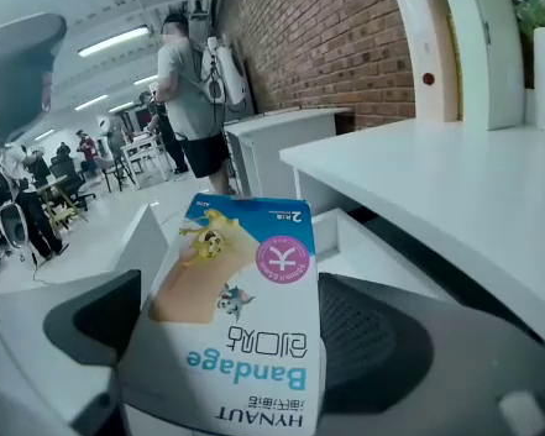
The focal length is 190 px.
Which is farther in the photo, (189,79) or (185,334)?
(189,79)

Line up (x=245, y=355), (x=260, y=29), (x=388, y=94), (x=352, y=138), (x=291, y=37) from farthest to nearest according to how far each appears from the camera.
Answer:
(x=260, y=29) > (x=291, y=37) > (x=388, y=94) > (x=352, y=138) > (x=245, y=355)

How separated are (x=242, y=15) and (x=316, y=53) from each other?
1.265 metres

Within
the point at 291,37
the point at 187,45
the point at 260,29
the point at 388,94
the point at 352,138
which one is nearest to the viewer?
the point at 352,138

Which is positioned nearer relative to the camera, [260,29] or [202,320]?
[202,320]

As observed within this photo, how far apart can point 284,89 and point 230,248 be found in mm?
1583

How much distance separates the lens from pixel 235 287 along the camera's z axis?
0.080m

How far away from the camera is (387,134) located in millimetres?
295

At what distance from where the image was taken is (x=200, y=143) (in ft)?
3.774

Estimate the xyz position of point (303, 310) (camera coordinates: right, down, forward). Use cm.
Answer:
(1.4, 3.9, 7.8)

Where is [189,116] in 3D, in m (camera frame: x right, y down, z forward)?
(-0.513, -0.649, 1.005)

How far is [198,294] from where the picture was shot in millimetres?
75

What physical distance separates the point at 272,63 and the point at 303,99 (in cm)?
51.7

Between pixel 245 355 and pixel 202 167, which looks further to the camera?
pixel 202 167

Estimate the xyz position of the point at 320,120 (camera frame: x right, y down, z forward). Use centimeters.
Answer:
(24.1, -44.4, 81.3)

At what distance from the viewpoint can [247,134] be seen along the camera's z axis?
2.417 ft

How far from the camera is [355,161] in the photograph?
0.756 feet

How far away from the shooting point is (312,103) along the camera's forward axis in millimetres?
1083

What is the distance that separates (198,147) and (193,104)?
0.302 meters

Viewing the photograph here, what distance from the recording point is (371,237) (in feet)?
0.918

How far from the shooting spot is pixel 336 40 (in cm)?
66.8

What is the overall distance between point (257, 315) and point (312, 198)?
291 mm

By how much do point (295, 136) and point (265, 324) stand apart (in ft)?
2.807
